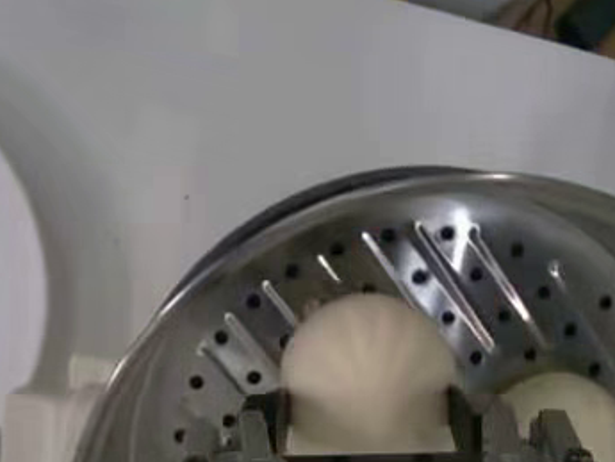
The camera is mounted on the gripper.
Tell me whether the surface at 54,380 is closer to the camera than the bun at 368,371. Yes or no?
No
Are the camera and the surface at 284,9 less than 70 centimetres apart? Yes or no?
Yes
What is the depth value of the surface at 43,218? Measure in cm. No need to be exact. Tell me briefly.
Roughly 41 centimetres.
Depth reading at the surface at 557,434? Measure in cm. No need to be exact. Answer in a sentence.
Its depth is about 16 centimetres.
Guess how far the surface at 107,243 is from the lens. Measure in cm. No need to be exact. Answer in a sentence.
That's 42 centimetres.
Camera-to-surface at 73,74 range? Measure in cm. No need to be exact. Tell me briefly.
40 centimetres.
Along the viewing direction, how far away is the surface at 364,289? Measure in cm. No need to be exact. Tell me briefly.
28 centimetres.
